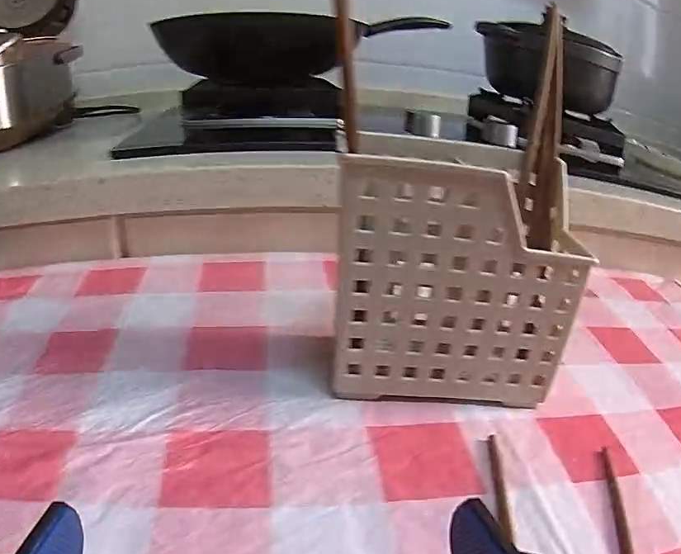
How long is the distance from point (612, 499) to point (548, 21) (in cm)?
29.4

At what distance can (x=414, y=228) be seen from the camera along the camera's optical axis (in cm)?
25.6

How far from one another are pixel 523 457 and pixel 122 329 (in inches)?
11.59

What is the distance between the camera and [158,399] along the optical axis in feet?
0.950

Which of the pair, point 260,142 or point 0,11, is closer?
point 260,142

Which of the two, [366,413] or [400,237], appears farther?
[366,413]

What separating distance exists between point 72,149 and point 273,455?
1.652ft

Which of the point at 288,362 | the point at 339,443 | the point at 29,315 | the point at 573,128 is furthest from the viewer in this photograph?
the point at 573,128

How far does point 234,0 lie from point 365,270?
849 millimetres

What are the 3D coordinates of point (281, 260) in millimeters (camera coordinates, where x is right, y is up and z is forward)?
(-56, 16, 487)

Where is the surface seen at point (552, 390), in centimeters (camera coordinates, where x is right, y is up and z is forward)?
(15.0, -7.3, 33.0)

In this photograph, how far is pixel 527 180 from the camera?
31.4cm

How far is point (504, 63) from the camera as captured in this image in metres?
0.716

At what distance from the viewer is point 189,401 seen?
0.952 feet

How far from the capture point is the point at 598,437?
0.944ft

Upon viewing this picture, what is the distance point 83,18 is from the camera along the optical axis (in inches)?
33.02

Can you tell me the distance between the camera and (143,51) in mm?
895

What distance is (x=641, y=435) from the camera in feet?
0.957

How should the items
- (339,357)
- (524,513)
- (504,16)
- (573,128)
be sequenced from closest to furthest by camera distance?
(524,513) → (339,357) → (573,128) → (504,16)

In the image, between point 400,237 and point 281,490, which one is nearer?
point 281,490

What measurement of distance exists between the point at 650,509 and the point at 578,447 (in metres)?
0.062

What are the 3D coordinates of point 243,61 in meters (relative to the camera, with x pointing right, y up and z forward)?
(-0.115, 0.285, 0.617)

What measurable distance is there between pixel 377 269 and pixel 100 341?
0.701 feet
